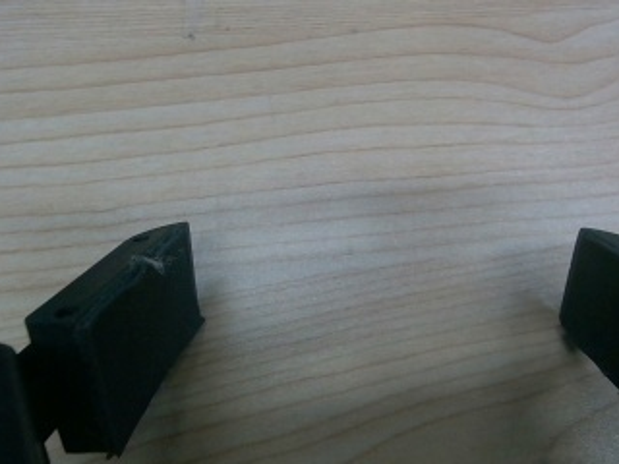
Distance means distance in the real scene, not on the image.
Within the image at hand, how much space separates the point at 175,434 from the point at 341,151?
0.081m

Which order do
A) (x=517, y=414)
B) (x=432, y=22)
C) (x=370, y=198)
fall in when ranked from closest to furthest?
(x=517, y=414) → (x=370, y=198) → (x=432, y=22)

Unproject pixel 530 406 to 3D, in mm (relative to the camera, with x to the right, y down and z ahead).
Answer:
(48, 38, 87)

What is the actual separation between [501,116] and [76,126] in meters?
0.127

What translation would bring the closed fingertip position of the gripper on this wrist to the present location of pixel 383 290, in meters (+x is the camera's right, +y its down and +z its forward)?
(0.000, 0.007, -0.011)

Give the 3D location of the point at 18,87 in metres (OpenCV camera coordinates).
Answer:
(-0.091, -0.045, 0.138)

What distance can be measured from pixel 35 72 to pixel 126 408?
0.121 meters

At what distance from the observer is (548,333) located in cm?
9.4

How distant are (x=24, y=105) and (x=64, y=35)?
0.031 metres

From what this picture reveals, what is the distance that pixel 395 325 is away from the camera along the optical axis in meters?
0.097

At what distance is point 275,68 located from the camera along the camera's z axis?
136mm

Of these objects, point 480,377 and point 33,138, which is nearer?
point 480,377

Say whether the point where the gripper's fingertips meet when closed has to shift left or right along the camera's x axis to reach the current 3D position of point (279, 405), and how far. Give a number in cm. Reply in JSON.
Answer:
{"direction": "left", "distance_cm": 2.4}

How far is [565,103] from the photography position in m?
0.123

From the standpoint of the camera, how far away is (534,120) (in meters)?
0.121

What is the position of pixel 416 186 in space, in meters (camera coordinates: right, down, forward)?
(0.030, -0.012, 0.113)

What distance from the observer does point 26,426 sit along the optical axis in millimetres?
56

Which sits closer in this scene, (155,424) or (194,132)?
(155,424)

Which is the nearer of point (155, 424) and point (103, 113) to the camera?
point (155, 424)

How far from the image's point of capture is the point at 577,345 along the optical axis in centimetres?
9.2

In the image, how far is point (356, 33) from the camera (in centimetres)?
14.1

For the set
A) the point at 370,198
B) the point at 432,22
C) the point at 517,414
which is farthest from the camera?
the point at 432,22

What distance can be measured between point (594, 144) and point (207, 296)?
116 millimetres

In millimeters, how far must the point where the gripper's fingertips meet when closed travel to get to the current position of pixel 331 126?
42

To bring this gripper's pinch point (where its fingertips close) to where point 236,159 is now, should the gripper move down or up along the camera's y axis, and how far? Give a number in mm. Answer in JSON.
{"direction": "up", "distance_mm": 28}

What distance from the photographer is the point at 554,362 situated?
0.298 feet

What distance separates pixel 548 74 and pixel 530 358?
92 millimetres
